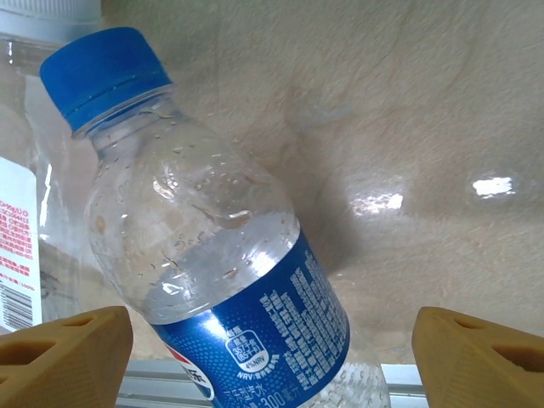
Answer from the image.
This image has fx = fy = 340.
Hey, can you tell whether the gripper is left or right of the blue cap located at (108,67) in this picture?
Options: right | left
right
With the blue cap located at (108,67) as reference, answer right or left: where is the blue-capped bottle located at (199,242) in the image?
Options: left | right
right
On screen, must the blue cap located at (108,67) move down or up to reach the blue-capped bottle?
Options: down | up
down
